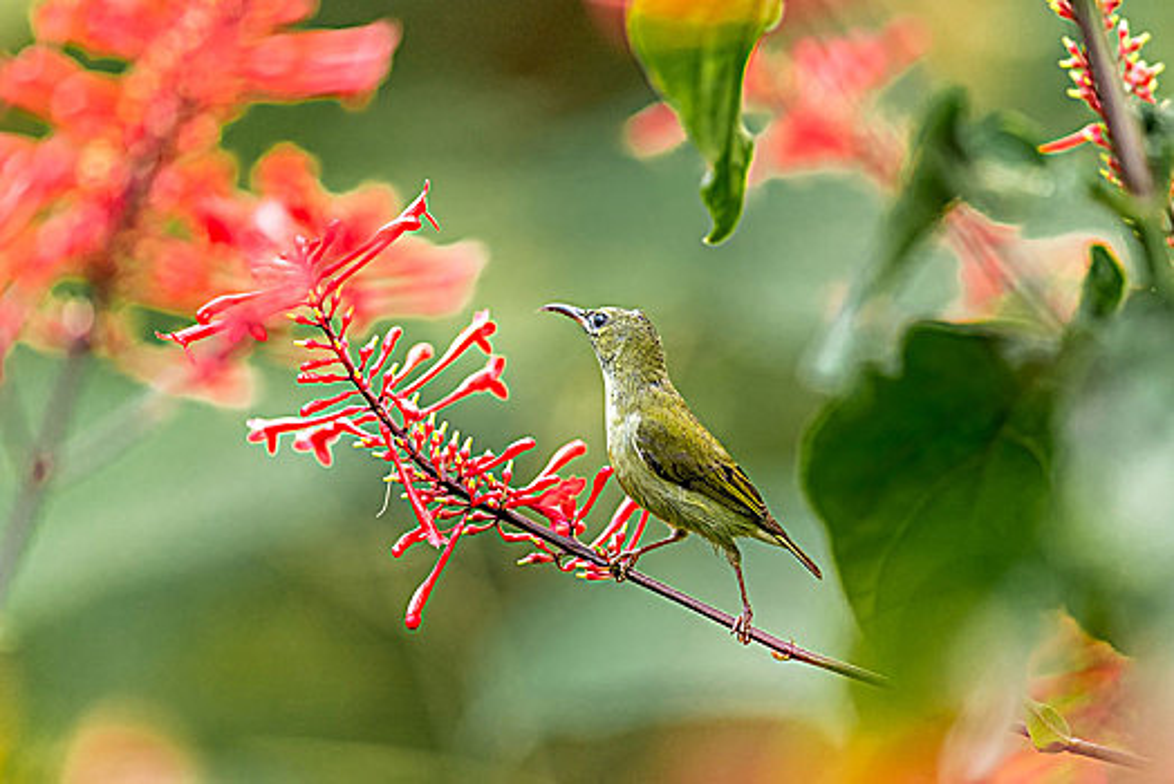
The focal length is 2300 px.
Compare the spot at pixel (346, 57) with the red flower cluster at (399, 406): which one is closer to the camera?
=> the red flower cluster at (399, 406)
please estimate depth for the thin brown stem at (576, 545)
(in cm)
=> 51.4cm
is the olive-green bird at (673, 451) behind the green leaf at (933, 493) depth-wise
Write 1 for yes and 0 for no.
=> 1
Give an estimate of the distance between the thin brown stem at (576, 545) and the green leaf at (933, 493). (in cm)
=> 8.0cm
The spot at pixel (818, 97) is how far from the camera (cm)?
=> 86.1cm
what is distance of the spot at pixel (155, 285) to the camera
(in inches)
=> 29.3in
